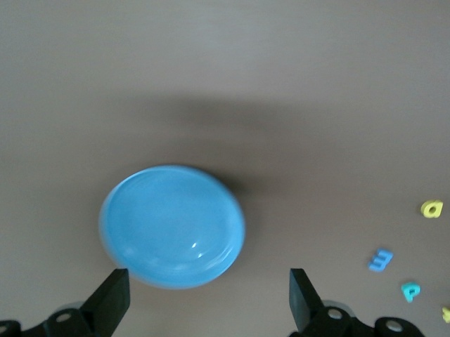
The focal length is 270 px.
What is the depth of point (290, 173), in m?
0.377
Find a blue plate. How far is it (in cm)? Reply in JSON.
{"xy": [172, 226], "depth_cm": 40.0}
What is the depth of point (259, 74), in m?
0.331
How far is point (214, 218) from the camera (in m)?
0.393
